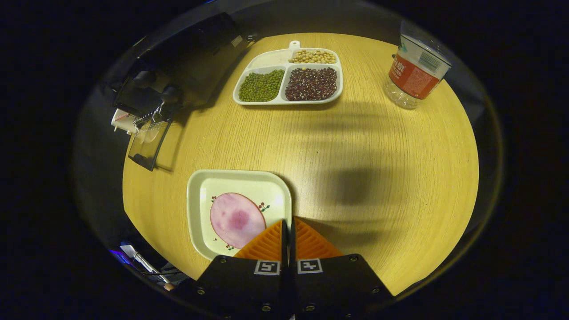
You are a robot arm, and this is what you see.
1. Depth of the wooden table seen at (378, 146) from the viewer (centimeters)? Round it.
approximately 14 cm
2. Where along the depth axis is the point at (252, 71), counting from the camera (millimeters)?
approximately 194 mm
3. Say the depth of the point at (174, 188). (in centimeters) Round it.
approximately 21 cm
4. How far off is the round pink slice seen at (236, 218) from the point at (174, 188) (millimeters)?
approximately 164 mm
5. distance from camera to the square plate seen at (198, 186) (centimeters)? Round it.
approximately 18 cm
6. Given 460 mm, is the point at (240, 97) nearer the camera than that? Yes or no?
yes
